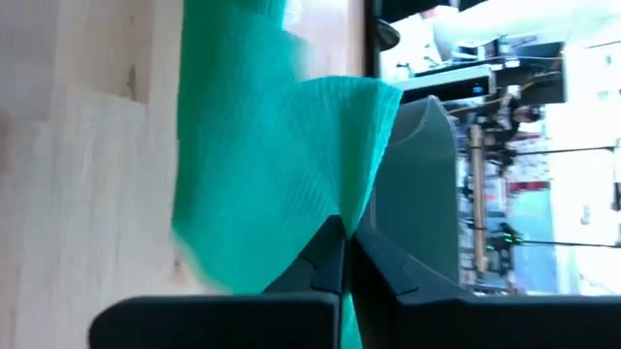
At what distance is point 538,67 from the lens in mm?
2744

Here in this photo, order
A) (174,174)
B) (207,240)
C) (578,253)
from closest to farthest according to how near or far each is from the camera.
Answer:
(207,240) → (174,174) → (578,253)

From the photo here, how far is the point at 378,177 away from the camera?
434mm

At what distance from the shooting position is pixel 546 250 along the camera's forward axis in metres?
3.048

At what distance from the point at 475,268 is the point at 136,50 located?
3424mm

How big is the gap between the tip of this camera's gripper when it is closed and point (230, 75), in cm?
7.6

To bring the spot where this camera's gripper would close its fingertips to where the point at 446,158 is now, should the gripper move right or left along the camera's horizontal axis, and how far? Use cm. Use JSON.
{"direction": "right", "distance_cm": 15.3}

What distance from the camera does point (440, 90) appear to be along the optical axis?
182.7 cm

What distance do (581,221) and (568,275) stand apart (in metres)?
0.536

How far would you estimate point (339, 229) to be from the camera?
0.304ft

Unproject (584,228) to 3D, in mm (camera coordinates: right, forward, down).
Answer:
(2534, 2940, 504)

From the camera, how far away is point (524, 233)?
3123 millimetres

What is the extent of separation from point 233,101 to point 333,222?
2.63 inches

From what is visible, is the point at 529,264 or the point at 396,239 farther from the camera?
the point at 529,264

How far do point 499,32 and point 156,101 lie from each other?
13.510ft

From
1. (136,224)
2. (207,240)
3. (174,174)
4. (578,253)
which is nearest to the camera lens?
(207,240)

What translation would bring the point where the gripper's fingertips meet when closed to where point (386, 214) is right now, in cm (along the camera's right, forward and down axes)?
(8.4, 31.6, 3.5)

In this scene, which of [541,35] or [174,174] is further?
[541,35]

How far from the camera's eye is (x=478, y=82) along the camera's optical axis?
171.0 centimetres

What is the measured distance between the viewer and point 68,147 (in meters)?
0.141

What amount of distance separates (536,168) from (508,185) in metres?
0.298

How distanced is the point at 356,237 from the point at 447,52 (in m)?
4.202

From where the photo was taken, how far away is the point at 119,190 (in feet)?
0.523

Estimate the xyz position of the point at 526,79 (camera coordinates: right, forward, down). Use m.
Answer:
(1.886, 2.799, -0.866)

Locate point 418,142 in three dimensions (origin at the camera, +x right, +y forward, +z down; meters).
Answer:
(0.127, 0.392, -0.040)

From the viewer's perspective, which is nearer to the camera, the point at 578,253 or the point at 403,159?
the point at 403,159

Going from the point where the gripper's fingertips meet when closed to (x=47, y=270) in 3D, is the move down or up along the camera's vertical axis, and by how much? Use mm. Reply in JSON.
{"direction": "down", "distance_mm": 22}
